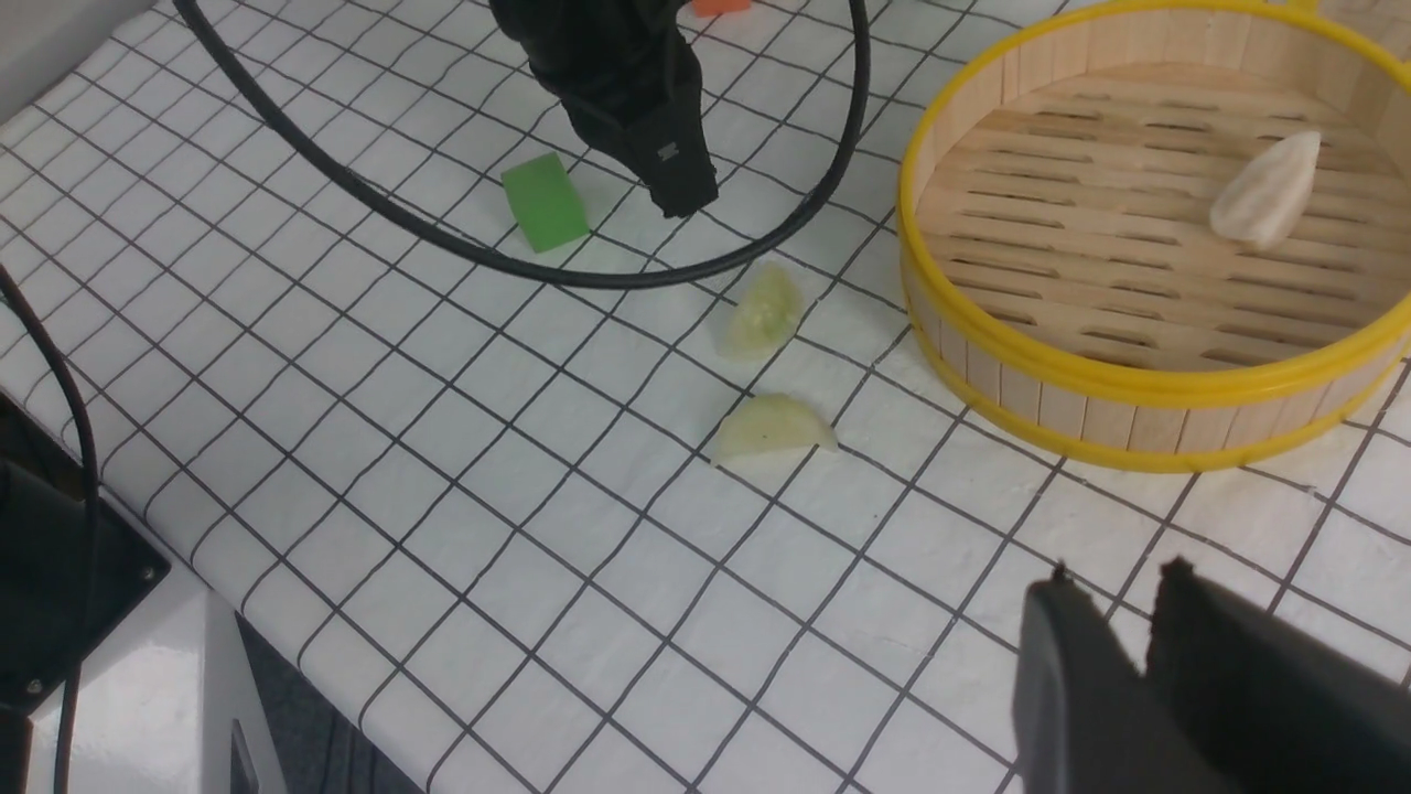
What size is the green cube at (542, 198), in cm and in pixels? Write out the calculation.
True size ~ 5.0 cm
Opposite edges: (527, 161), (562, 244)
Apparent size = sqrt((562 - 527)**2 + (244 - 161)**2) = 90 px
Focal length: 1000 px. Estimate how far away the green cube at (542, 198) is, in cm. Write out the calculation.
Depth = focal length * true size / apparent size = 1000 * 5.0 / 90 = 55.6 cm
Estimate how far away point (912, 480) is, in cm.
45.0
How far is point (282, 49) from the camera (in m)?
0.76
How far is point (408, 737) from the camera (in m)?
0.44
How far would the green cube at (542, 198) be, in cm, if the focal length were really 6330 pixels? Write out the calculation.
Depth = focal length * true size / apparent size = 6330 * 5.0 / 90 = 351.7 cm
